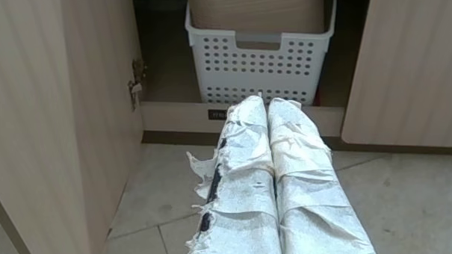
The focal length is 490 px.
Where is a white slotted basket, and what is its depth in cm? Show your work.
Location: (249, 63)
Edge pixels: (195, 61), (333, 29)
Size in pixels = sqrt((333 - 195)^2 + (61 - 29)^2) = 142 px
Physical size ≈ 25.2 cm
Depth = focal length * physical size / size in pixels = 490 * 25.2 / 142 = 87.0 cm
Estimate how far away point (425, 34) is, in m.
0.771
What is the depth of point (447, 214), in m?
0.891
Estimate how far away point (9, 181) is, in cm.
50.8
